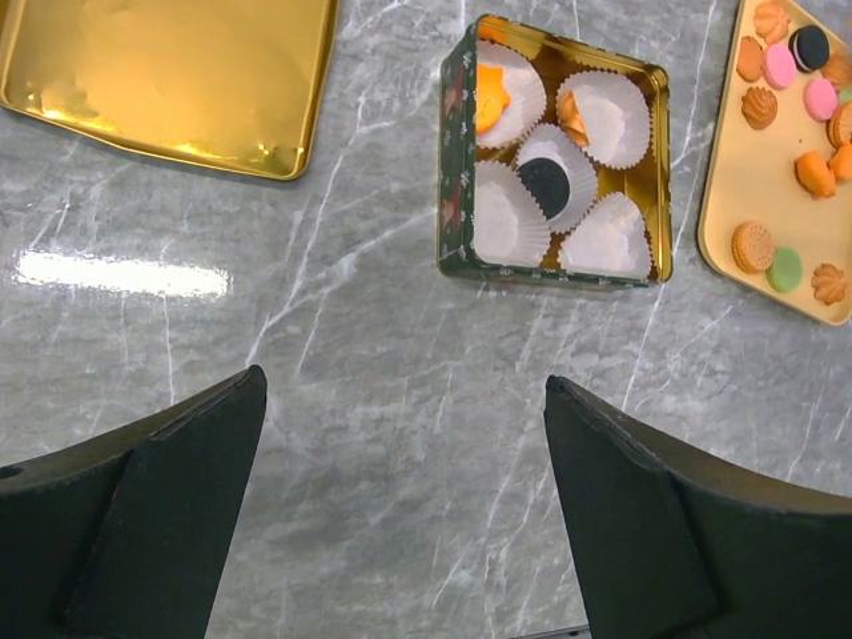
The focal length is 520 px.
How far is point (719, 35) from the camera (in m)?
0.502
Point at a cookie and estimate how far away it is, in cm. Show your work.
Position in the image: (752, 245)
Edges: (753, 221), (753, 273)
Size in pixels = 273 - 221 = 52 px
Actual size ~ 4.9 cm
Depth = focal length * actual size / size in pixels = 520 * 4.9 / 52 = 49.0 cm
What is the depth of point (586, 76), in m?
0.404
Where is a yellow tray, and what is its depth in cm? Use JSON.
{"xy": [731, 175], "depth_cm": 49.2}
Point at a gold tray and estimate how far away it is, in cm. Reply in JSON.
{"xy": [161, 68], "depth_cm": 31.3}
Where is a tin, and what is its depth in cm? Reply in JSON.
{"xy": [455, 200], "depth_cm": 34.7}
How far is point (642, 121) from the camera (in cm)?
41.5
